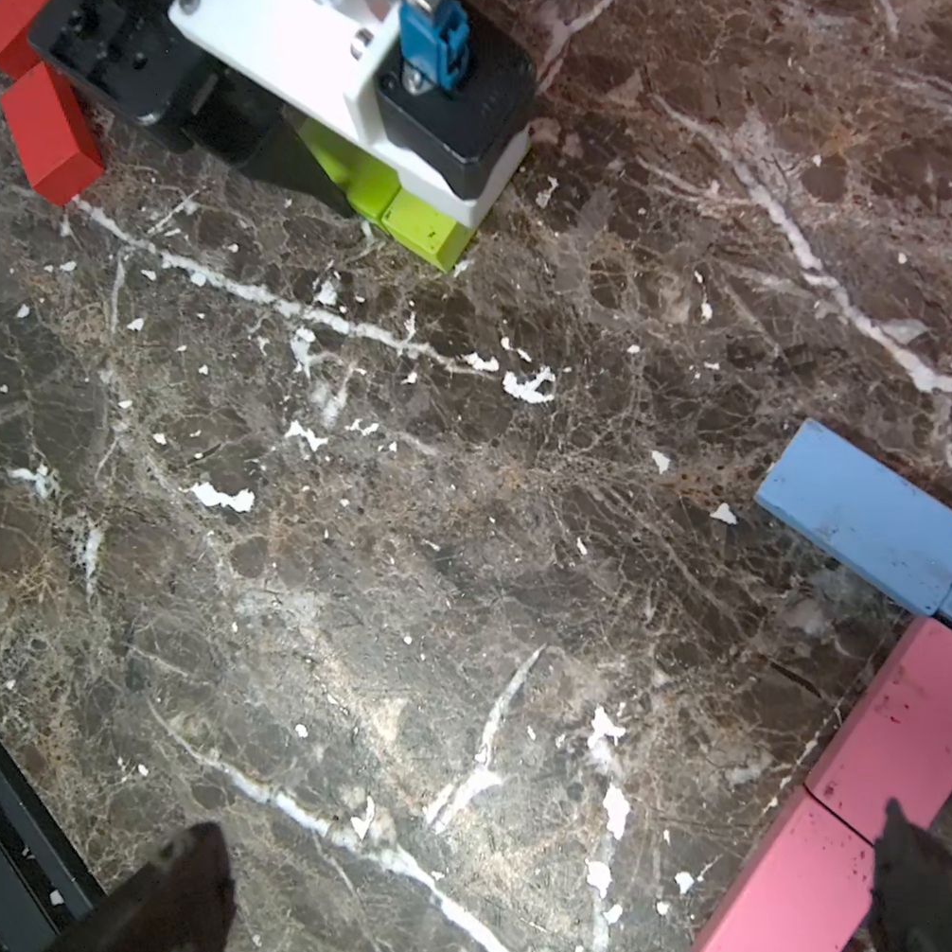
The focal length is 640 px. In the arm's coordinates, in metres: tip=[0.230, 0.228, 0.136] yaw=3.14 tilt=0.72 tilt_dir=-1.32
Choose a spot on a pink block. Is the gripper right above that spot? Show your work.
Pink block: pixel (778, 933)
Going straight down, the gripper lands at: (630, 740)
Offset right in the picture ~ 0.043 m
Offset up in the picture ~ -0.046 m
Picture right, in the arm's axes = (cos(yaw), sin(yaw)) = (cos(3.14), sin(3.14)) = (-1.000, 0.002)
Picture up, in the arm's axes = (-sin(yaw), cos(yaw)) = (-0.002, -1.000)
Move = offset right * picture right + offset up * picture up = 0.043 * (-1.000, 0.002) + (-0.046) * (-0.002, -1.000) = (-0.043, 0.046) m
Goal = tip + move = (0.230, 0.228) + (-0.043, 0.046) = (0.187, 0.274) m
Length of the move = sqrt((-0.043)**2 + 0.046**2) = 0.063 m
Lined up (within 0.02 m)? 0.063 >= 0.02, so no
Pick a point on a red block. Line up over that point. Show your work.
Red block: pixel (46, 121)
Going straight down, the gripper lands at: (630, 740)
Offset right in the picture ~ -0.270 m
Offset up in the picture ~ 0.258 m
Picture right, in the arm's axes = (cos(yaw), sin(yaw)) = (cos(3.14), sin(3.14)) = (-1.000, 0.002)
Picture up, in the arm's axes = (-sin(yaw), cos(yaw)) = (-0.002, -1.000)
Move = offset right * picture right + offset up * picture up = -0.270 * (-1.000, 0.002) + 0.258 * (-0.002, -1.000) = (0.269, -0.259) m
Goal = tip + move = (0.230, 0.228) + (0.269, -0.259) = (0.499, -0.031) m
Length of the move = sqrt(0.269**2 + (-0.259)**2) = 0.373 m
Lined up already (within 0.02 m)? 0.373 >= 0.02, so no
